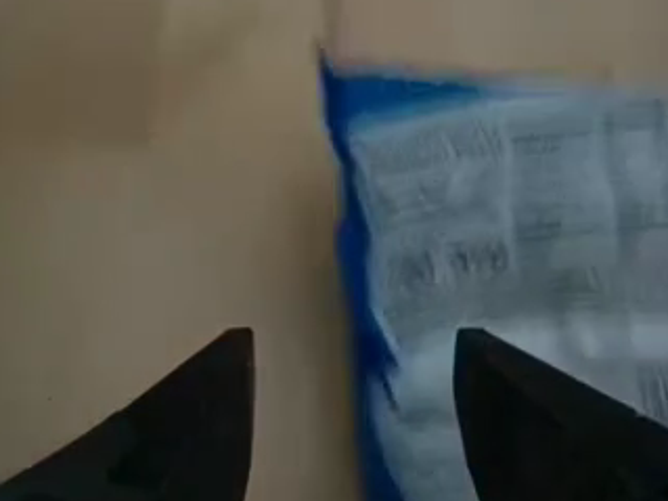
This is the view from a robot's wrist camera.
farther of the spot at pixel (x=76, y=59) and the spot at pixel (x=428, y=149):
the spot at pixel (x=76, y=59)
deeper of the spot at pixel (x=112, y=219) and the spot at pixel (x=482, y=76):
the spot at pixel (x=482, y=76)
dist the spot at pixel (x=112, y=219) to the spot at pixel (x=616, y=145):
0.12 m
